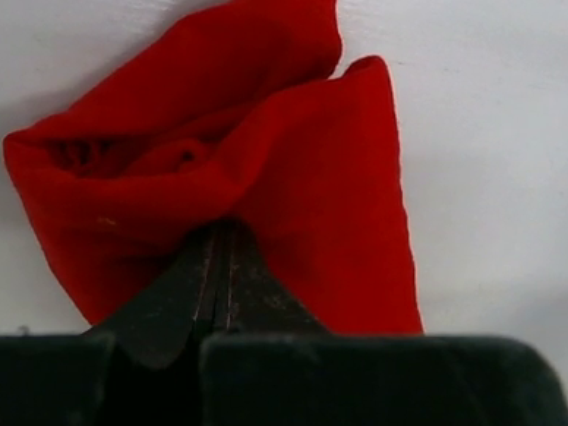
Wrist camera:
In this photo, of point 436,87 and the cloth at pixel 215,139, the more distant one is point 436,87.
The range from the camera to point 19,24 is 124 mm.
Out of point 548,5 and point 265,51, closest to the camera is point 265,51.
